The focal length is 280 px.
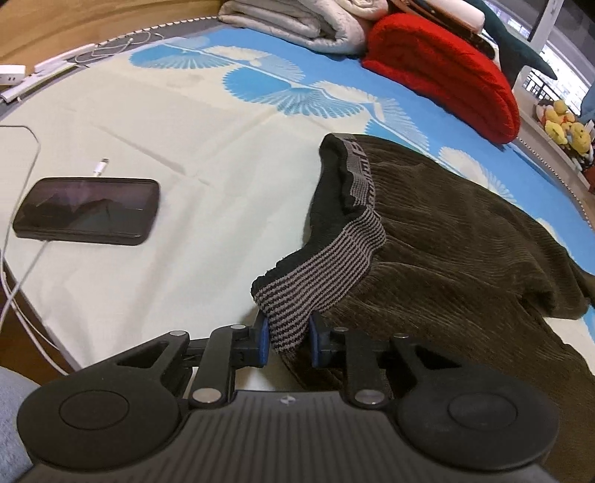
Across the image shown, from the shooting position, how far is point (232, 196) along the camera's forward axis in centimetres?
30.4

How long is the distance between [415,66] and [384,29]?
0.528ft

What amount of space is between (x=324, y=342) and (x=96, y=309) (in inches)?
8.09

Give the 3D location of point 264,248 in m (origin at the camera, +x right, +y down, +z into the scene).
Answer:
(-0.027, -0.001, 0.274)

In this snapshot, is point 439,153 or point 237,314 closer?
point 237,314

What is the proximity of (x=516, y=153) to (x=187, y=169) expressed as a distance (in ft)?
3.981

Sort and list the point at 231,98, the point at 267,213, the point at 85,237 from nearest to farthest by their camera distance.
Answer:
1. the point at 85,237
2. the point at 267,213
3. the point at 231,98

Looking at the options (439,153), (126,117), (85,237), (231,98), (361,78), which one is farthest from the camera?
(361,78)

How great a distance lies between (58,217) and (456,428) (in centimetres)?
33.7

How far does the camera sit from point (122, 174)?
0.288 meters

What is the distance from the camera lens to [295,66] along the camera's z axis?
61.5 centimetres

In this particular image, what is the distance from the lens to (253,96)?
0.458 m

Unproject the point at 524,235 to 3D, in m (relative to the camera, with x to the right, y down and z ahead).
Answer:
(0.413, -0.024, 0.364)

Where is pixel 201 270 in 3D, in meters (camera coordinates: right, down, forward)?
(-0.082, 0.019, 0.245)

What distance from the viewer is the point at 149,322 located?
20.5 centimetres

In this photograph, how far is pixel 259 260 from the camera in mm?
265

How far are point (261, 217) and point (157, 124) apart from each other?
23.8 cm

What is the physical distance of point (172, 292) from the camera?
0.740ft

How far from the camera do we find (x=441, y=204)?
372 millimetres

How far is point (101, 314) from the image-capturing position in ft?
0.638

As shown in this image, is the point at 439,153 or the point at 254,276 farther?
the point at 439,153

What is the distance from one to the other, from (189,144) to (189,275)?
7.95 inches

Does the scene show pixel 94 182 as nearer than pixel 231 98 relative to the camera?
Yes
